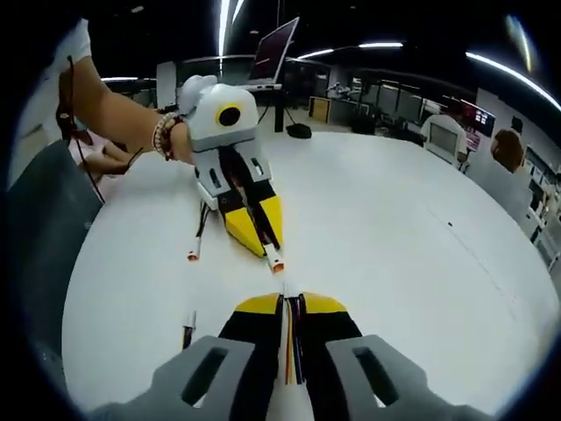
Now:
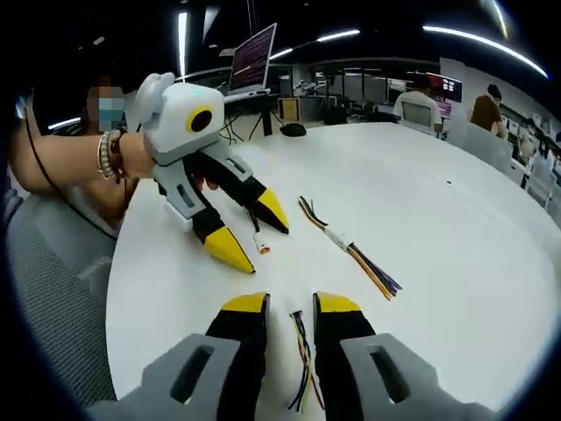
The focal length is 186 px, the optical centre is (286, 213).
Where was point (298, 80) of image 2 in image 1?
[334, 82]
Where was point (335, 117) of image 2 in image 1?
[361, 126]
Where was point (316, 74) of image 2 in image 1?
[354, 80]
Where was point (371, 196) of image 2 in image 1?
[340, 225]
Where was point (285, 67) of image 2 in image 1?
[324, 66]
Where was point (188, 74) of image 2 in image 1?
[226, 55]
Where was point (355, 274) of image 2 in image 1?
hidden
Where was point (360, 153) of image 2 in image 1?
[358, 170]
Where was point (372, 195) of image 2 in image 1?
[343, 223]
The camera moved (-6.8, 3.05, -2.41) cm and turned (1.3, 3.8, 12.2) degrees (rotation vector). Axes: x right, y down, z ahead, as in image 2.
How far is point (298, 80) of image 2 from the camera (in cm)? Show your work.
Match in image 1: (334, 82)
Lens distortion: too large to triangulate
Estimated depth ≈ 429.4 cm
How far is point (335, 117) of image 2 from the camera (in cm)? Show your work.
Match in image 1: (361, 126)
Lens distortion: too large to triangulate
Estimated depth ≈ 408.6 cm
